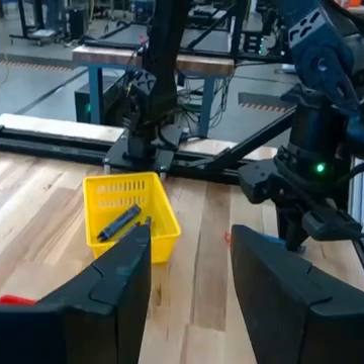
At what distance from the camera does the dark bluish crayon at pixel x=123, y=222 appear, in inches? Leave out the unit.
18.9

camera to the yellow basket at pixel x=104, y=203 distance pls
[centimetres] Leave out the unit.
51.1

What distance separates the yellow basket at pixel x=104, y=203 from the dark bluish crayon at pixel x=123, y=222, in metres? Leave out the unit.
0.054

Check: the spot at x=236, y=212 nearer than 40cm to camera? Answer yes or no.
no

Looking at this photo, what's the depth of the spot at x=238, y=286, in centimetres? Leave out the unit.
9.5

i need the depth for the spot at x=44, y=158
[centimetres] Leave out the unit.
64.7

